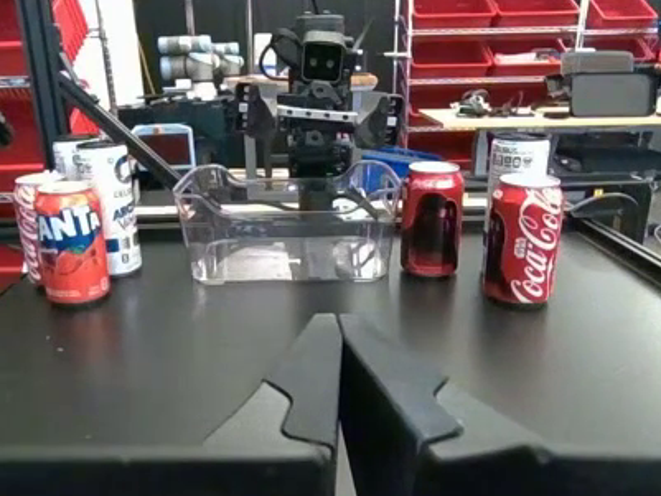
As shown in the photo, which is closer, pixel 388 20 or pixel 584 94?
pixel 584 94

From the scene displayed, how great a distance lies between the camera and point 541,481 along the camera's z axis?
3.8cm

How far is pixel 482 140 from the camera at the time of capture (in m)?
3.019

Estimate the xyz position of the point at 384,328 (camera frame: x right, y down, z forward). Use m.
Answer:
(0.049, 0.075, 0.505)

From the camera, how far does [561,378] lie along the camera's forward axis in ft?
1.426

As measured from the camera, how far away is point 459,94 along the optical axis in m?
3.573

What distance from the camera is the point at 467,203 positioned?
0.815m

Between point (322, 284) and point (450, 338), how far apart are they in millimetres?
168

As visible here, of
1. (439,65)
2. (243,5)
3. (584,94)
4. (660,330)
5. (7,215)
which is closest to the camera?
(660,330)

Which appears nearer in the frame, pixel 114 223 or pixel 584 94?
pixel 114 223

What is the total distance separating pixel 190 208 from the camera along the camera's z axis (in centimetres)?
56.3

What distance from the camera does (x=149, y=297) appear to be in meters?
0.566

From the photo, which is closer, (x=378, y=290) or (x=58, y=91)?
(x=378, y=290)

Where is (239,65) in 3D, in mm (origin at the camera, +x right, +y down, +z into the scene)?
(-561, -1126, 3226)

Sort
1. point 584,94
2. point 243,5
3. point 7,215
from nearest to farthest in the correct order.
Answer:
point 7,215 < point 584,94 < point 243,5

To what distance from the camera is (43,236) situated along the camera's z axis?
0.516 metres

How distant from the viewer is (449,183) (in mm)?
576

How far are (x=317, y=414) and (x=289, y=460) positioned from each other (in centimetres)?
3.1

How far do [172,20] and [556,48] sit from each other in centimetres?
286.2

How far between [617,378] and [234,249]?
374 millimetres

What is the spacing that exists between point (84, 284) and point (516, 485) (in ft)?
1.856

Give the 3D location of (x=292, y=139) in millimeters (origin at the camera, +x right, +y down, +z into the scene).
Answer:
(-44, -123, 601)

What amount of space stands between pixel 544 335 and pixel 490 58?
3411 millimetres
